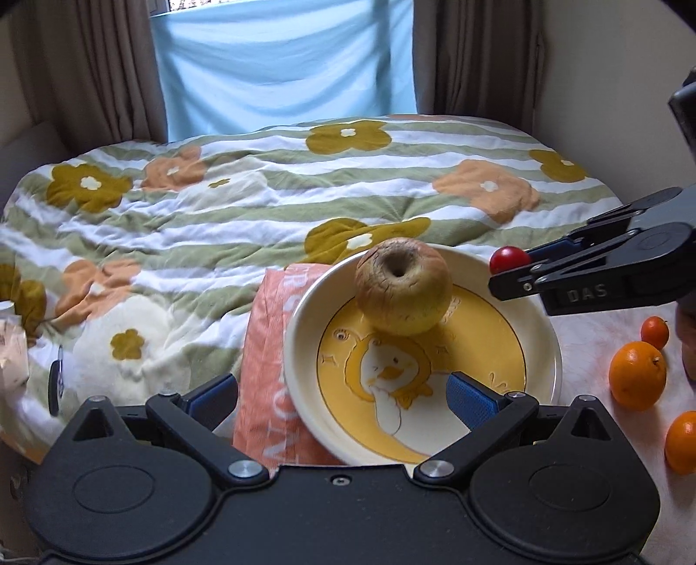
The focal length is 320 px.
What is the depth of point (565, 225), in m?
0.630
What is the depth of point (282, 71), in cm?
110.8
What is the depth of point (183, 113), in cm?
115.9
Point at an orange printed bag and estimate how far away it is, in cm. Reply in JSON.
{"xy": [261, 374], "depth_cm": 23.1}
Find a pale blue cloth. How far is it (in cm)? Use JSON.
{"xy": [283, 57], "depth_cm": 106.1}
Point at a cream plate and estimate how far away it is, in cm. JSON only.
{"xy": [300, 348], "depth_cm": 22.8}
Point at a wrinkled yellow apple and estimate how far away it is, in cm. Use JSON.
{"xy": [403, 294], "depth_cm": 20.9}
